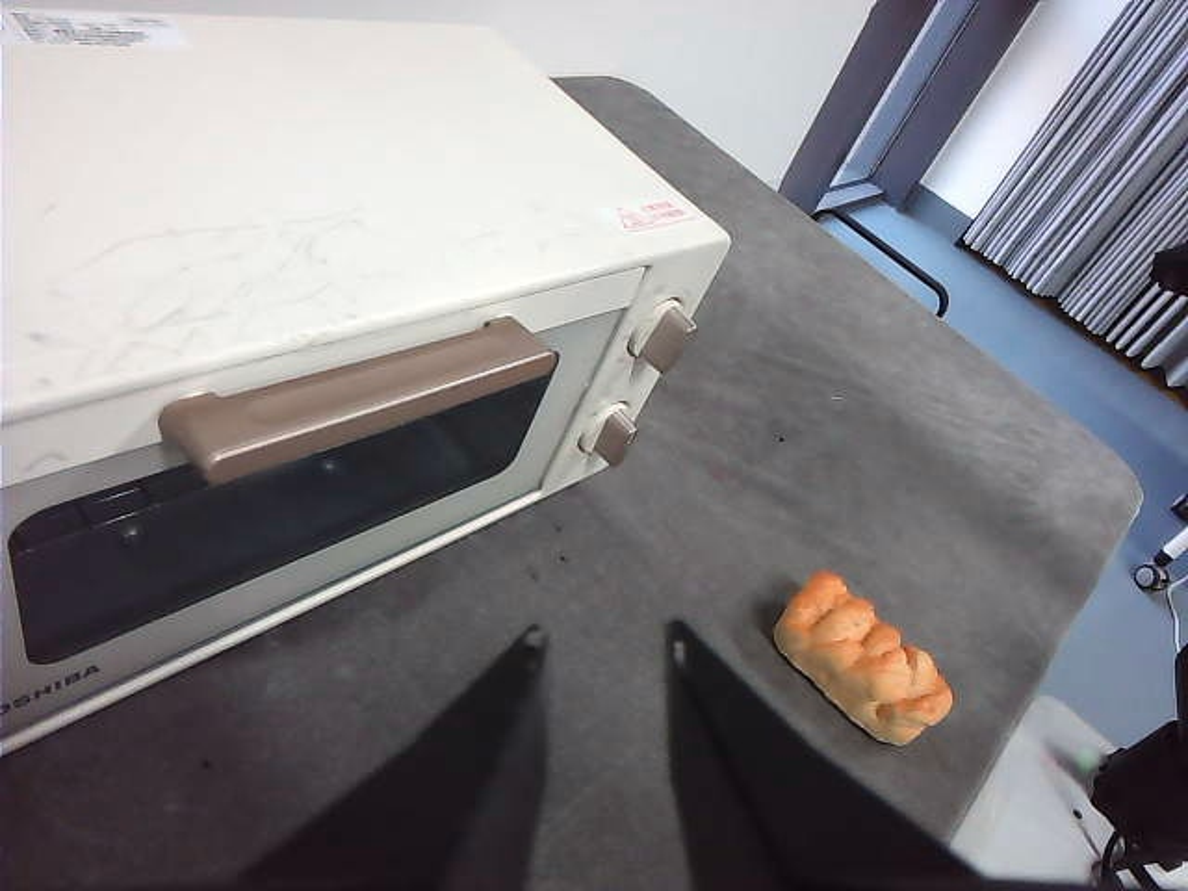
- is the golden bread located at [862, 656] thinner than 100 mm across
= yes
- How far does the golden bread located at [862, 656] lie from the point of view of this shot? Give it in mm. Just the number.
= 485
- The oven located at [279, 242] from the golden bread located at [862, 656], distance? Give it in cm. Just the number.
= 37.6
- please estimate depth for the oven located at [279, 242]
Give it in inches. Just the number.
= 11.3
